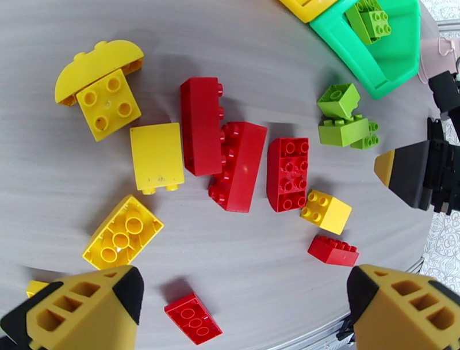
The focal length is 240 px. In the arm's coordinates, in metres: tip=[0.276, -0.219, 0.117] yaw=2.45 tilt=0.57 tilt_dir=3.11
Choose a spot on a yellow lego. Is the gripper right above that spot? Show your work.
Yellow lego: pixel (155, 144)
Spot straight below the gripper: (177, 213)
Gap right in the image ≈ -0.020 m
Gap up in the image ≈ 0.056 m
Image right, in the arm's axes = (cos(yaw), sin(yaw)) = (cos(2.45), sin(2.45)) = (-0.770, 0.638)
Image up, in the arm's axes = (-sin(yaw), cos(yaw)) = (-0.638, -0.770)
Move = gap right · image right + gap up · image up = -0.020 · (-0.770, 0.638) + 0.056 · (-0.638, -0.770) = (-0.020, -0.056) m
New position = tip + move = (0.276, -0.219) + (-0.020, -0.056) = (0.256, -0.275) m
Length of the move = √((-0.020)² + (-0.056)²) = 0.059 m
Lined up (within 0.02 m)? 0.059 ≥ 0.02, so no
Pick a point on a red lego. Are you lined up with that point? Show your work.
Red lego: pixel (230, 187)
Spot straight below the gripper: (177, 213)
Gap right in the image ≈ 0.031 m
Gap up in the image ≈ 0.026 m
Image right, in the arm's axes = (cos(yaw), sin(yaw)) = (cos(2.45), sin(2.45)) = (-0.770, 0.638)
Image up, in the arm's axes = (-sin(yaw), cos(yaw)) = (-0.638, -0.770)
Move = gap right · image right + gap up · image up = 0.031 · (-0.770, 0.638) + 0.026 · (-0.638, -0.770) = (-0.040, 0.000) m
New position = tip + move = (0.276, -0.219) + (-0.040, 0.000) = (0.236, -0.219) m
Length of the move = √((-0.040)² + 0.000²) = 0.040 m
Lined up (within 0.02 m)? 0.040 ≥ 0.02, so no
